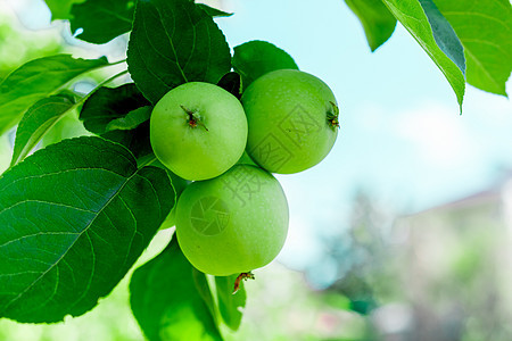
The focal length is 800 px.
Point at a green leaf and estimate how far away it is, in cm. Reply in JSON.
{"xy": [39, 123], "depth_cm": 38.4}
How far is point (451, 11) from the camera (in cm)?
42.0
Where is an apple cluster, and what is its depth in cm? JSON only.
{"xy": [239, 163], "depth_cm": 35.5}
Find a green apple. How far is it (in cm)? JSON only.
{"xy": [232, 221], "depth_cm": 33.7}
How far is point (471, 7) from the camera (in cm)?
41.5
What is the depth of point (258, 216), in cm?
34.0
